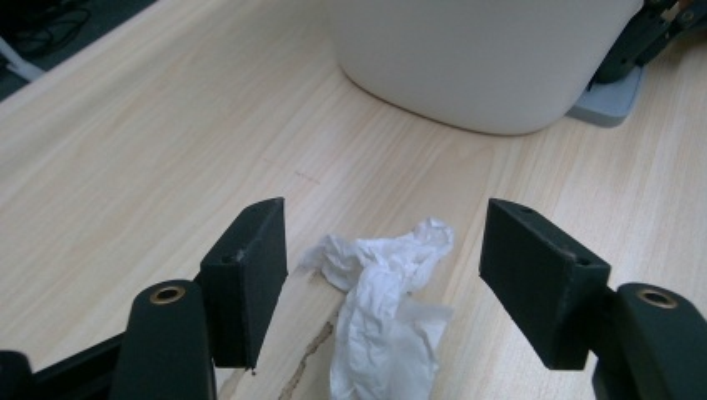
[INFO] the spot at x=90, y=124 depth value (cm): 27.6
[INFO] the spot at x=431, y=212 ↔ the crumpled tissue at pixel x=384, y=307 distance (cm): 8.9
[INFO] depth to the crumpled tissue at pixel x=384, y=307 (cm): 13.5
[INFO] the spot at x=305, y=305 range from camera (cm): 18.6
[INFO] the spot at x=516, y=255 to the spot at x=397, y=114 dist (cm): 18.3
